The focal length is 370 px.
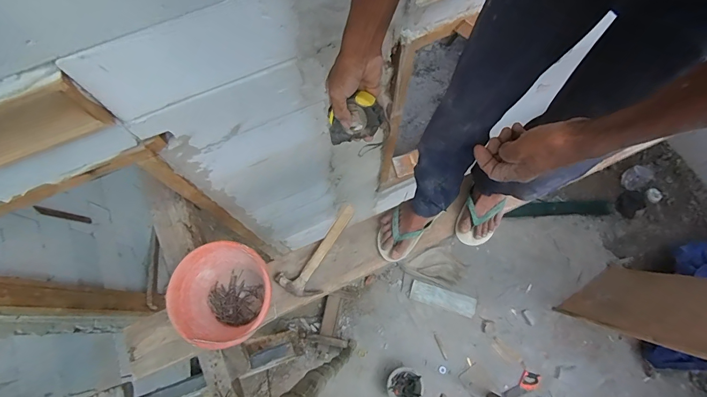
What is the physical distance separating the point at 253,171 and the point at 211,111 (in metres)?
0.410

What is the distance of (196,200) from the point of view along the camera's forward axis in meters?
1.274

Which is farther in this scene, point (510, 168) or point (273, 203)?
point (273, 203)

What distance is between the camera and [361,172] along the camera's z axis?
68.64 inches

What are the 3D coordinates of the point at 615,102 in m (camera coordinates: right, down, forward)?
(0.349, -0.128, 0.492)

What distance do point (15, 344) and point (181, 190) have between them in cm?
115.2

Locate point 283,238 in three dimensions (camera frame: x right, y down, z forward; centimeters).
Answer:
(-41.9, 23.7, 219.4)

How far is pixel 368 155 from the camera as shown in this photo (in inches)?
64.77

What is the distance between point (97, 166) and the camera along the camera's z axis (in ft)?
2.957

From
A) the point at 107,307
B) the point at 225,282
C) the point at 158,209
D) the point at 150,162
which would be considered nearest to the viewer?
the point at 150,162

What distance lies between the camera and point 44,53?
2.012ft

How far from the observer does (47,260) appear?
6.333 feet

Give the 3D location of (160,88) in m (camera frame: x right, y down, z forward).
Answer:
(-0.407, -0.233, 0.777)

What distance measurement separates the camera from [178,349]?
1017mm

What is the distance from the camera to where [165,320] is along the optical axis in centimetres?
104.5

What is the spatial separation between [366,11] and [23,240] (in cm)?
215.3

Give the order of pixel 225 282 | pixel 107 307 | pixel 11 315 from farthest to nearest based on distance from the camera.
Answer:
pixel 107 307, pixel 11 315, pixel 225 282

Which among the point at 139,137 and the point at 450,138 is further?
the point at 139,137

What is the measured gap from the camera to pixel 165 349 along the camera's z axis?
3.377 ft

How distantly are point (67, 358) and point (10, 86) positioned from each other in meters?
1.757

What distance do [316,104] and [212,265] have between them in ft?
1.755

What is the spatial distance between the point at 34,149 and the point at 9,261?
1.334 meters

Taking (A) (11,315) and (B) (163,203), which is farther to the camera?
(A) (11,315)
